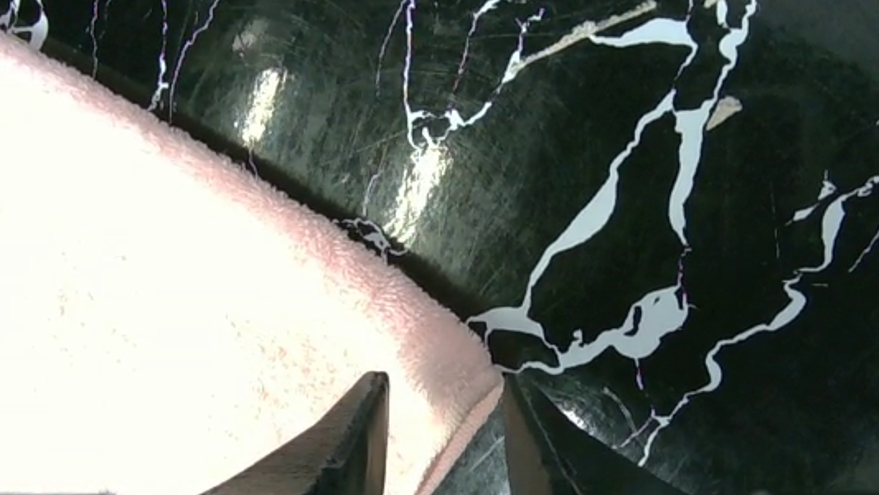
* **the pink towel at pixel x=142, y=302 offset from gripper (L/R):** 9.8cm left.
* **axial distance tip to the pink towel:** 5.2cm.
